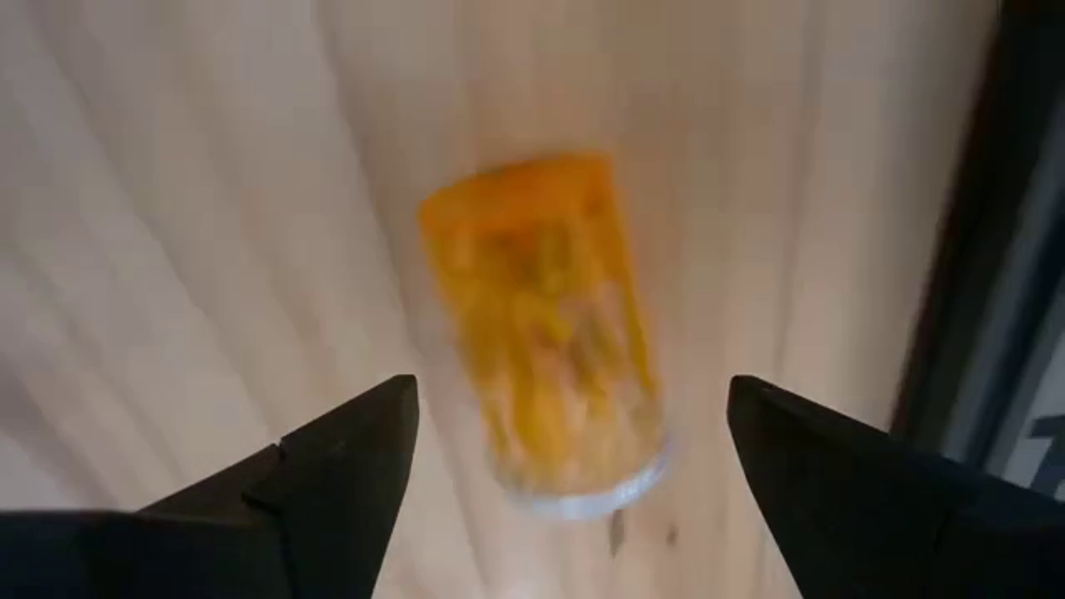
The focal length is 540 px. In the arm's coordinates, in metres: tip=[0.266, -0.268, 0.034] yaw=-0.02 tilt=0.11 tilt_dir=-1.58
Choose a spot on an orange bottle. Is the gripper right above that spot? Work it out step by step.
Orange bottle: pixel (541, 333)
Where the gripper would land: (569, 334)
Error right in the image: about -0.007 m
Error up in the image: about 0.001 m
Image right, in the arm's axes = (cos(yaw), sin(yaw)) = (cos(-0.02), sin(-0.02)) = (1.000, -0.020)
Image up, in the arm's axes = (-sin(yaw), cos(yaw)) = (0.020, 1.000)
Move = error right * image right + error up * image up = -0.007 * (1.000, -0.020) + 0.001 * (0.020, 1.000) = (-0.007, 0.001) m
Goal = tip + move = (0.266, -0.268) + (-0.007, 0.001) = (0.259, -0.267) m
Distance to move = sqrt((-0.007)^2 + 0.001^2) = 0.007 m
Lined up (within 0.02 m)? 0.007 < 0.02, so yes
